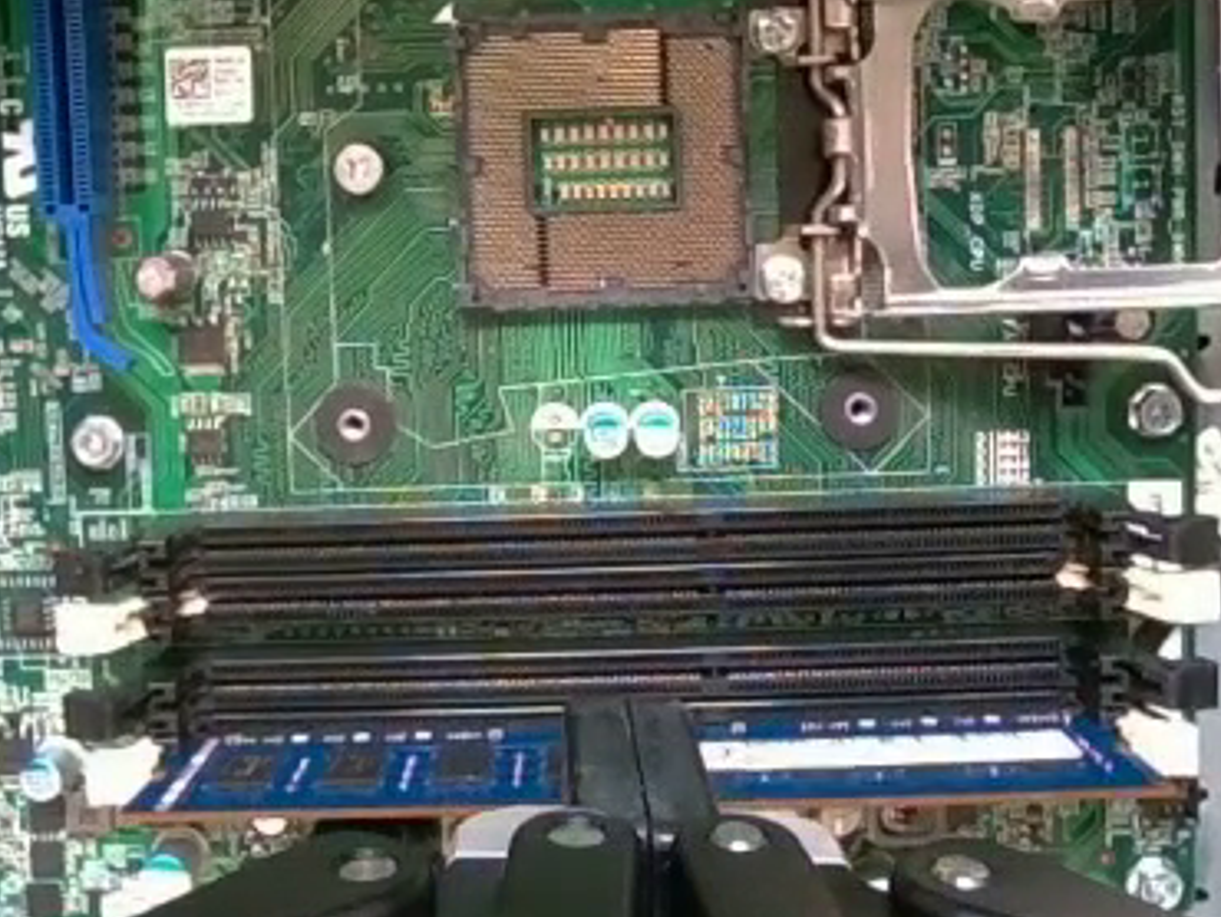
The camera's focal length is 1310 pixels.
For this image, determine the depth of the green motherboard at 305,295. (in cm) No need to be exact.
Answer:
19 centimetres.
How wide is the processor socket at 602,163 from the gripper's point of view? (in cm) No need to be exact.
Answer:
4 centimetres.
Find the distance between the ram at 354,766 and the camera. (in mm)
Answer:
181 millimetres.
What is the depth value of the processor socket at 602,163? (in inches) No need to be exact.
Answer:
7 inches.
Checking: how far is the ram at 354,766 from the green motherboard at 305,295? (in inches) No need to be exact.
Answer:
3 inches.
